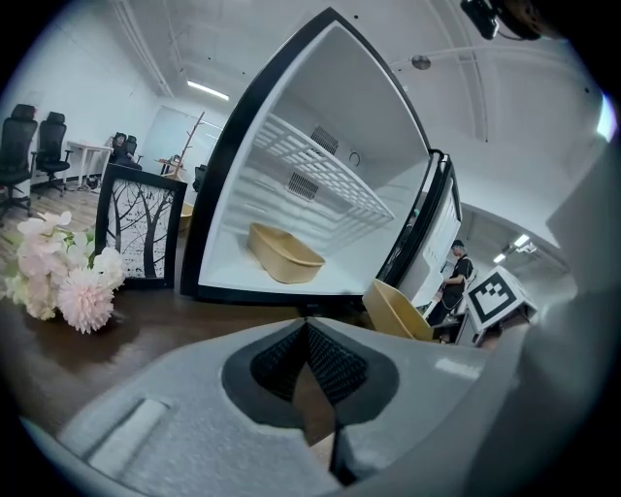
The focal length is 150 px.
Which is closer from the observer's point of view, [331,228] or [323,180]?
[323,180]

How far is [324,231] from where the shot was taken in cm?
49.3

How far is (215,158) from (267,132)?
0.365ft

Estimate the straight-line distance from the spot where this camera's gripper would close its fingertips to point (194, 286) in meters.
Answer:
0.153

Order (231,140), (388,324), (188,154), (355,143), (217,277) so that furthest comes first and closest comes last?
(188,154)
(355,143)
(388,324)
(217,277)
(231,140)

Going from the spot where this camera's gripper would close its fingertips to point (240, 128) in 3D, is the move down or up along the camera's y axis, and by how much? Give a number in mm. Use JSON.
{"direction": "up", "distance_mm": 167}

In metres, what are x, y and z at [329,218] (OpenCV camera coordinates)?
(0.075, -0.092, 0.482)

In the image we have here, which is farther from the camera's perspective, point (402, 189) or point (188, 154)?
point (188, 154)

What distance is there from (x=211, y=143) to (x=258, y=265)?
4984mm

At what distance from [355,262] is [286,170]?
32.1 cm

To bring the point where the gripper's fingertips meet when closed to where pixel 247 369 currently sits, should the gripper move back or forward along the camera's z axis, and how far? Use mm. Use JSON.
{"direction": "back", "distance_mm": 62}

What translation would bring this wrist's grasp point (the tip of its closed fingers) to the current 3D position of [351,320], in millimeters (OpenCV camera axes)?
(98, 124, 209)

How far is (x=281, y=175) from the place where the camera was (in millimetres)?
353

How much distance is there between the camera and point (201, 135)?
9.820ft

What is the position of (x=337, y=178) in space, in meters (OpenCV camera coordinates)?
(0.060, -0.136, 0.274)

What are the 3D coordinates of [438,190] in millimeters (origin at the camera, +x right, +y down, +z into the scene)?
(329, -139, 282)

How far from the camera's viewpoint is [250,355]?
0.058 metres

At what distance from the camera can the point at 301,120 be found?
308 millimetres

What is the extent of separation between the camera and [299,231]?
17.55 inches

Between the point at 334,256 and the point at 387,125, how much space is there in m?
0.404

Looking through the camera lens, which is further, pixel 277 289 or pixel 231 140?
pixel 277 289

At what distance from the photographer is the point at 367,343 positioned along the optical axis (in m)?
0.069

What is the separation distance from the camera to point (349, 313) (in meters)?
0.350

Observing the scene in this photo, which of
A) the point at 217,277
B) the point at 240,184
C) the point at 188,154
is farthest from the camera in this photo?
the point at 188,154

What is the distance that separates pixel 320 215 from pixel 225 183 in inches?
14.05

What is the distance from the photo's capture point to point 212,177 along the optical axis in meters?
0.120

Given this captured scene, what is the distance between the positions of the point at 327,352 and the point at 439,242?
1.882ft
